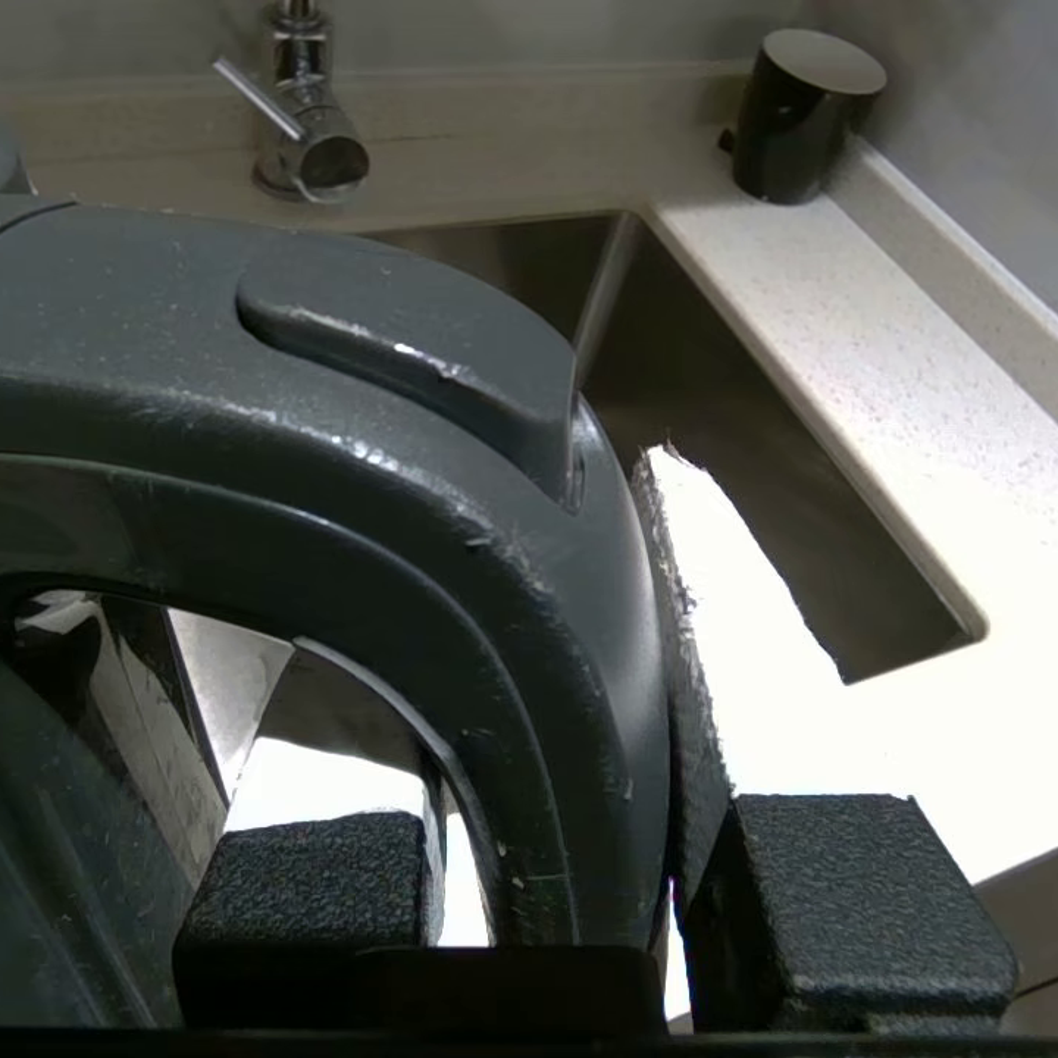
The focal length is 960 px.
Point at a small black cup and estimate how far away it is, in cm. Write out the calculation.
Location: (819, 78)
Edges: (747, 85), (842, 144)
Size in the image = sqrt((842 - 747)^2 + (144 - 85)^2) = 112 px
True size: about 8.1 cm
Depth = focal length * true size / size in the image = 960 * 8.1 / 112 = 69.4 cm
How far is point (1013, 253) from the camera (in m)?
0.62
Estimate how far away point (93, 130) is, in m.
0.61
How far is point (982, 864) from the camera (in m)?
0.42
